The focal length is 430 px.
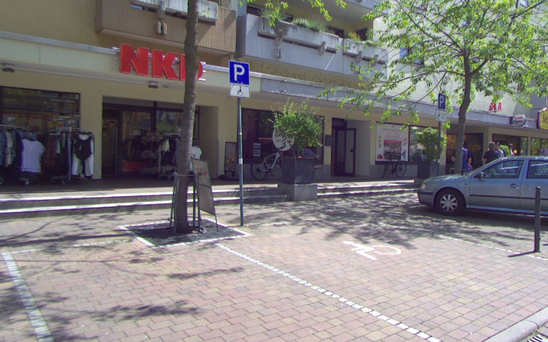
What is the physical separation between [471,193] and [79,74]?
9680 millimetres

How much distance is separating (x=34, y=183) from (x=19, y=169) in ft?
3.11

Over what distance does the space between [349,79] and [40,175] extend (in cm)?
1126

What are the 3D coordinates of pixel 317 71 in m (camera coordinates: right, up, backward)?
(1.69, 3.65, -16.10)

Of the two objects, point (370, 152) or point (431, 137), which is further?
point (370, 152)

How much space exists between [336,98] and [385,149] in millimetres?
5670

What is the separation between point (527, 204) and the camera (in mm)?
8646

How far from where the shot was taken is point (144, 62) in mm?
10138

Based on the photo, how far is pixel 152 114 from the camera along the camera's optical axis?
14.1m

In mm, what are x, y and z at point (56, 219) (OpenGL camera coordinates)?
(-3869, -834, -8026)

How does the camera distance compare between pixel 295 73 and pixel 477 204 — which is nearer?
pixel 477 204

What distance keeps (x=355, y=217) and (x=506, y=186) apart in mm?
3345

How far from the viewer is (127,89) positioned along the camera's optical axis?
1222cm

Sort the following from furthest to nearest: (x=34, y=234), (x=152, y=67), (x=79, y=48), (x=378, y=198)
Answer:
(x=378, y=198)
(x=152, y=67)
(x=79, y=48)
(x=34, y=234)

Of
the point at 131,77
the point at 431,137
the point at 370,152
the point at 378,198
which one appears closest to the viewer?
the point at 131,77

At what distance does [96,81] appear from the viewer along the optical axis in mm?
11758

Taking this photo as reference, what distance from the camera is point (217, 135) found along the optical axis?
46.1 ft

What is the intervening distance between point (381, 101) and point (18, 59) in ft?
36.0

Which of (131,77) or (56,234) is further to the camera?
(131,77)

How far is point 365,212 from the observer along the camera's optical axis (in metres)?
9.75

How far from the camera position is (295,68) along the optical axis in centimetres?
1552

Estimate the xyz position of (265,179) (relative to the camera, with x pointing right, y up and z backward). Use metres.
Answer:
(-0.25, -0.28, -14.60)

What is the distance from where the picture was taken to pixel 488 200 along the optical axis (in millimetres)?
9087
